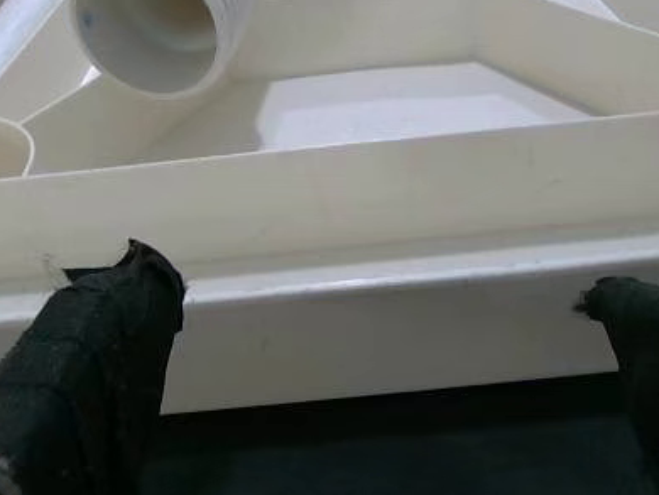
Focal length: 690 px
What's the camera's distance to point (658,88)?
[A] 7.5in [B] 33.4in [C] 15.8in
[A]
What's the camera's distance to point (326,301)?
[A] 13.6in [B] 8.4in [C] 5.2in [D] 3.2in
[C]
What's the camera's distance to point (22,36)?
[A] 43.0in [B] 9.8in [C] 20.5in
[B]
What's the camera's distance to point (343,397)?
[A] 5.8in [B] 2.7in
[A]
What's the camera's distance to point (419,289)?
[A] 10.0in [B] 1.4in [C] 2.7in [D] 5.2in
[D]
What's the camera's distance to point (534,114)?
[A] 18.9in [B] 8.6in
[B]
